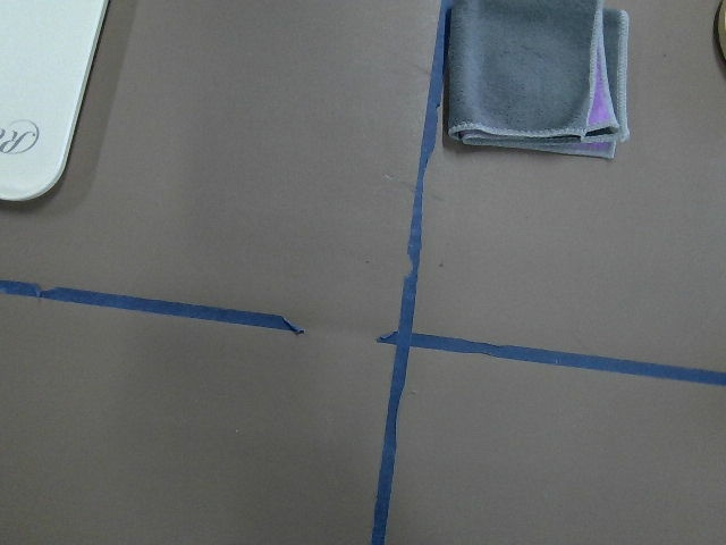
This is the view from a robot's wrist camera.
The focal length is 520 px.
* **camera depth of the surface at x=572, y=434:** 37.7 centimeters.
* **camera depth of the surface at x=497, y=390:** 38.0 centimeters.
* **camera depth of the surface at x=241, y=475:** 37.1 centimeters.
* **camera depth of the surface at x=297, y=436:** 37.4 centimeters.
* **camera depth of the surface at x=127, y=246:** 38.7 centimeters.
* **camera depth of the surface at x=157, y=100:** 39.9 centimeters.
